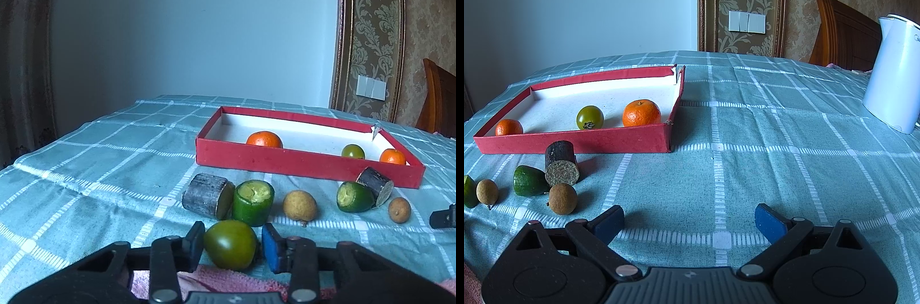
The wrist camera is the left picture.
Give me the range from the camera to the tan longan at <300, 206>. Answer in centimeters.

About 19.0 centimeters

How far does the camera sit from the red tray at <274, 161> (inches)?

About 10.6 inches

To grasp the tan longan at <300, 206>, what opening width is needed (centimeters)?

About 3.1 centimeters

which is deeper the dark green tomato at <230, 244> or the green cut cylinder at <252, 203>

The green cut cylinder

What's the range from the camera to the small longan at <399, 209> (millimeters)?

About 192 millimeters

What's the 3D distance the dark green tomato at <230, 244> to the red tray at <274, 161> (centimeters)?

About 15.5 centimeters

